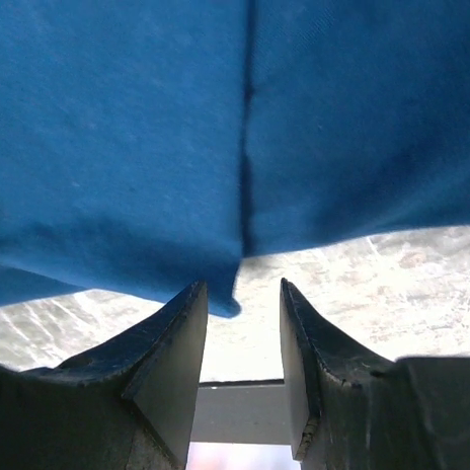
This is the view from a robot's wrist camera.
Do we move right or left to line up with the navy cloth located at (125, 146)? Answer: left
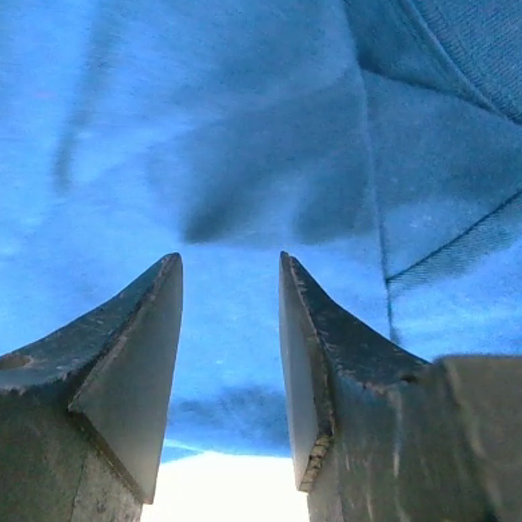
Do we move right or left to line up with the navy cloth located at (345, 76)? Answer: right
